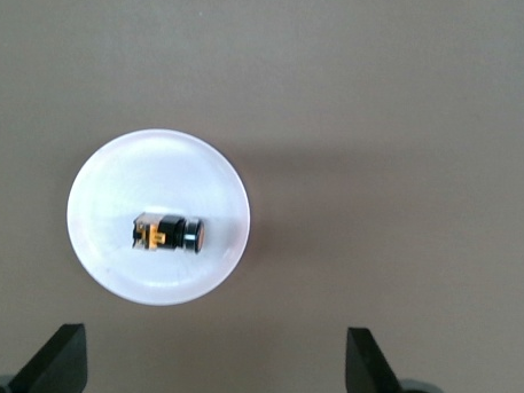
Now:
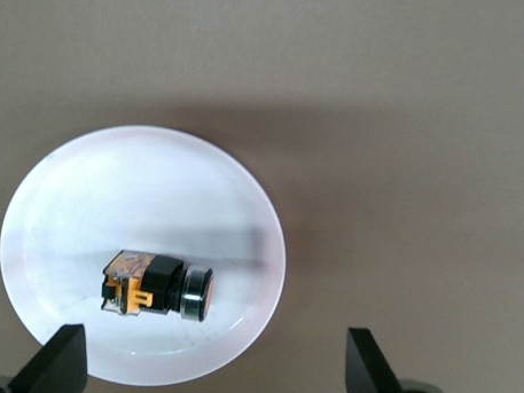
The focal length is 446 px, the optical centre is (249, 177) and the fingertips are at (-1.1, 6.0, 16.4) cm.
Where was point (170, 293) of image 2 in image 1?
[176, 235]
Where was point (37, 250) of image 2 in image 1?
[88, 214]
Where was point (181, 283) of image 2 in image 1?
[183, 229]
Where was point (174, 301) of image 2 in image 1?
[179, 240]
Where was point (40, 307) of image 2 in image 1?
[91, 253]
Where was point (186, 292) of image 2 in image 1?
[186, 234]
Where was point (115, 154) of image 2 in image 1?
[138, 148]
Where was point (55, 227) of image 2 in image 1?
[100, 199]
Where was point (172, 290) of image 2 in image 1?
[177, 232]
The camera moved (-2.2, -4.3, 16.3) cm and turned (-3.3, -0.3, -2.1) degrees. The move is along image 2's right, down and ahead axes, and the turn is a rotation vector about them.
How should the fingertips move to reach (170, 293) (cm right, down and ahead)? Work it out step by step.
In image 1: (176, 235)
Lens distortion: small
Without the rotation = (176, 235) rotated by (3.3, 0.3, 2.1) degrees = (177, 206)
Disparity in y = 206 − 293 = -87 px
Pixels from centre = 206 − 177 = 29 px
Depth = (focal length × move down − pixels from centre × move ahead) / disparity = (446 × (-4.3) − 29 × 16.3) / (-87) = (-1917.8 − 472.7) / (-87) = -2390.5 / (-87) = 27.5 cm
Right of the camera = (x − centre x) × depth / focal length = (170 − 249) × 27.5 / 446 = -4.9 cm
Down from the camera = (y − centre y) × depth / focal length = (293 − 177) × 27.5 / 446 = 7.2 cm
Offset = (right, down, depth) − fingertips = (-4.9, 7.2, 27.5) − (-1.1, 6.0, 16.4) = (-3.8, 1.2, 11.1) cm
Between the fingers? no
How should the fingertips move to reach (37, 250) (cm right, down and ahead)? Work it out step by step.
In image 1: (88, 214)
Lens distortion: small
Without the rotation = (88, 214) rotated by (3.3, 0.3, 2.1) degrees = (90, 182)
Disparity in y = 182 − 250 = -68 px
Pixels from centre = 182 − 177 = 5 px
Depth = (focal length × move down − pixels from centre × move ahead) / disparity = (446 × (-4.3) − 5 × 16.3) / (-68) = (-1917.8 − 81.5) / (-68) = -1999.3 / (-68) = 29.4 cm
Right of the camera ≈ -14.1 cm
Down from the camera ≈ 4.9 cm
Offset = (right, down, depth) − fingertips = (-14.1, 4.9, 29.4) − (-1.1, 6.0, 16.4) = (-13.0, -1.1, 13.0) cm
Between the fingers? no
